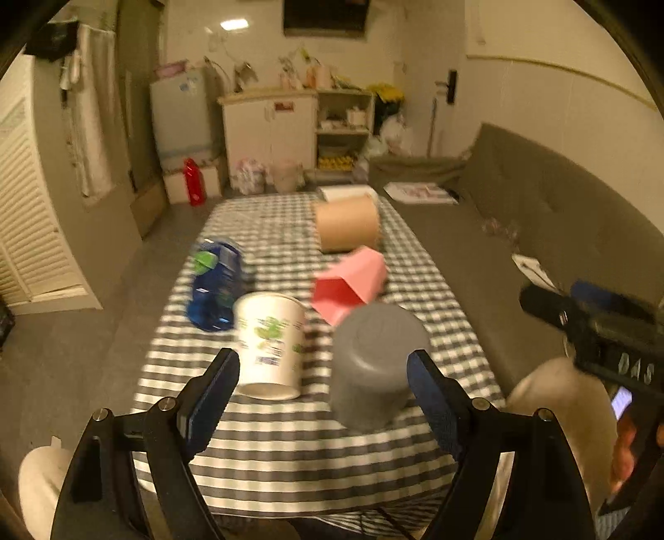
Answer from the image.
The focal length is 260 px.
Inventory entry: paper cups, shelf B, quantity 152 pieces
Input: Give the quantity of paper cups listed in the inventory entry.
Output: 152 pieces
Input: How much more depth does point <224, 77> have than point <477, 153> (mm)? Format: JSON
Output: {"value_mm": 556}
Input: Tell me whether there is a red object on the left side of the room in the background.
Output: Yes, there is a red object near the back on the left.
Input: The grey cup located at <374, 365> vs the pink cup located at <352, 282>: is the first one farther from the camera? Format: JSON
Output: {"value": false}
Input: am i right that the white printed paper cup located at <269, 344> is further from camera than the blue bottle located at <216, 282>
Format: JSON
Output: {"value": false}
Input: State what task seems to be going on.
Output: Picking up or arranging cups
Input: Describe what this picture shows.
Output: A gripper is held over a table with a checked cloth, on which several cups and a bottle are placed, with a sofa alongside and cabinets in the background.
